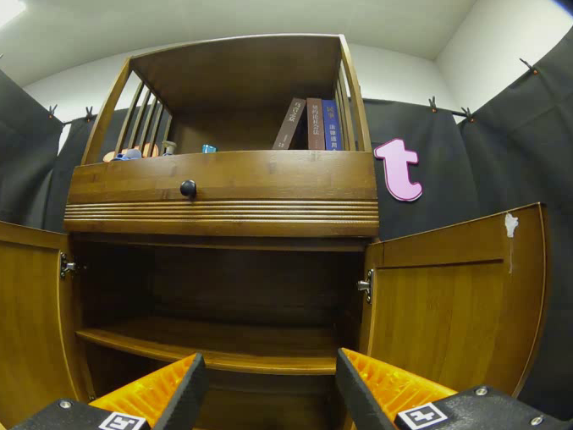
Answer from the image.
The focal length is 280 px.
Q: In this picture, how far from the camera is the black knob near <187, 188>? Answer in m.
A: The black knob near <187, 188> sits about 0.389 metres away.
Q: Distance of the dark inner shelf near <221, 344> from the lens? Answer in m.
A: The depth is 0.497 metres.
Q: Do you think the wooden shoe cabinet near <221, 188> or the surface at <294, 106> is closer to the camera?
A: The wooden shoe cabinet near <221, 188> sits closer.
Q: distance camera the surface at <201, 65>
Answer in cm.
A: The depth is 67.6 centimetres.
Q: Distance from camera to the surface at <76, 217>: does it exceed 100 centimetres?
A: No
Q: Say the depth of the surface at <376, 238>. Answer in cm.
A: Its depth is about 38.2 centimetres.
